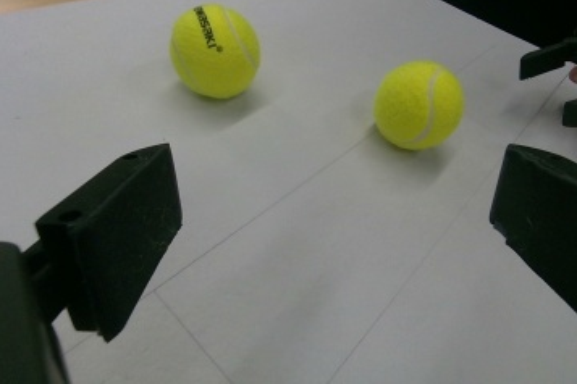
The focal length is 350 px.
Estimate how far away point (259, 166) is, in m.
0.244
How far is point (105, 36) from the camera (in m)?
0.309
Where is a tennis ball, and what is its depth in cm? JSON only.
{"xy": [214, 41], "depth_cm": 23.4}
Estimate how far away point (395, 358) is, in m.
0.178
